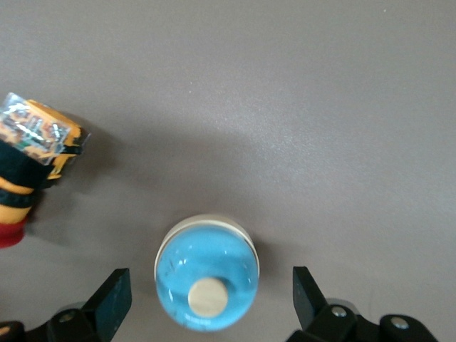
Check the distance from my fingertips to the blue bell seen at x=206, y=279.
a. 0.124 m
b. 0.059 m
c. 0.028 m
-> c
